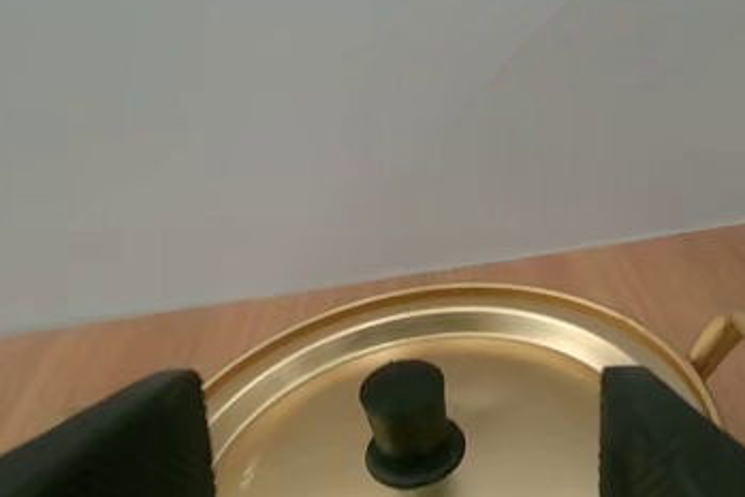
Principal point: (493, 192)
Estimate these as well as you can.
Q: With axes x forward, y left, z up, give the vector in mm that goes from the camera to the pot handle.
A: [239, -70, -39]
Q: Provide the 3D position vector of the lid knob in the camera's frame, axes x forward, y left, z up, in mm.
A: [216, 20, -67]
